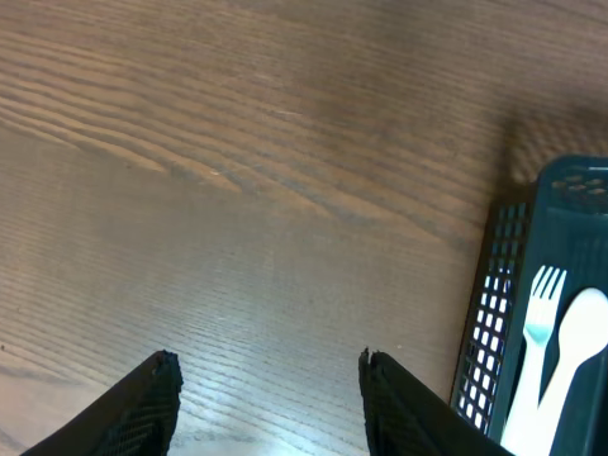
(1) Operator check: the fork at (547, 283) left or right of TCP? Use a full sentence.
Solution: In this image, the fork at (547, 283) sits on the gripper's right.
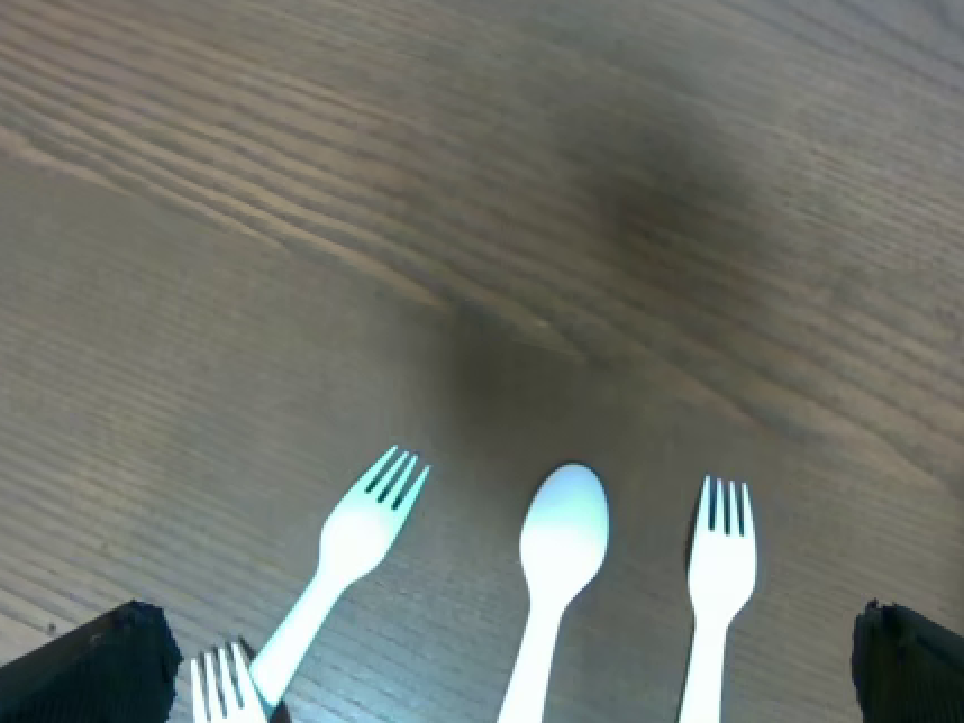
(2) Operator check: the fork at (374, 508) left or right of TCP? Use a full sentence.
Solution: In this image, the fork at (374, 508) sits on the gripper's left.
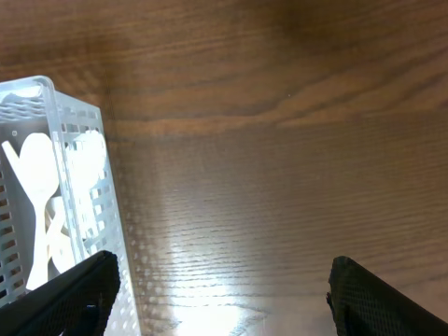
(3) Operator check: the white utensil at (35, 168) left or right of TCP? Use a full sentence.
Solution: In this image, the white utensil at (35, 168) sits on the gripper's left.
